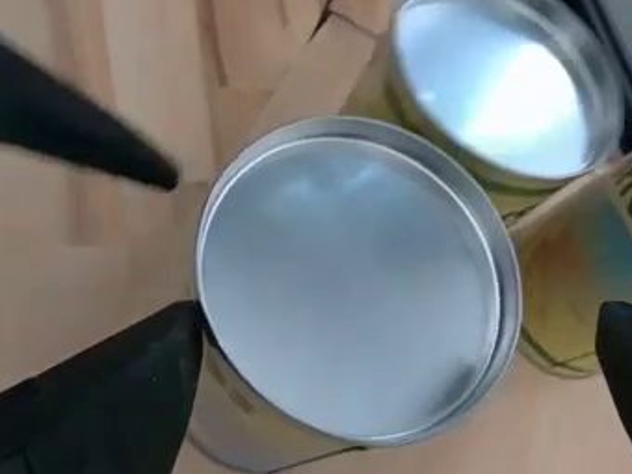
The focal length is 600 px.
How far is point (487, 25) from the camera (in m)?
0.156
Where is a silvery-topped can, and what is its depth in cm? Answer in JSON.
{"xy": [491, 77], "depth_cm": 14.9}
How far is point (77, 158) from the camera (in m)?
0.117
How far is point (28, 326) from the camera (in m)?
0.220
